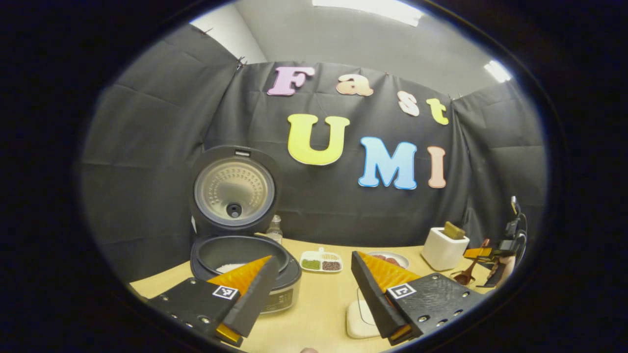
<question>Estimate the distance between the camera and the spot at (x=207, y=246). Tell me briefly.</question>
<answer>Somewhere near 295 millimetres.</answer>
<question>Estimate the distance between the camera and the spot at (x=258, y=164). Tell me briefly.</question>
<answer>Somewhere near 381 millimetres.</answer>
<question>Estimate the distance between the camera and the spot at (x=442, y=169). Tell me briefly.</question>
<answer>Somewhere near 845 millimetres.</answer>
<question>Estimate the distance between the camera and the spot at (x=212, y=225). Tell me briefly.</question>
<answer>Somewhere near 351 millimetres.</answer>
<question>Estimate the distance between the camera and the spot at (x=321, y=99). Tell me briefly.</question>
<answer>Somewhere near 907 millimetres.</answer>
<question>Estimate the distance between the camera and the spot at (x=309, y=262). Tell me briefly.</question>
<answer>Somewhere near 551 millimetres.</answer>
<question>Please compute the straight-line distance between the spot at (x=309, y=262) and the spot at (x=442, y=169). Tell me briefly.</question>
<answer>Straight line: 1089 millimetres.</answer>
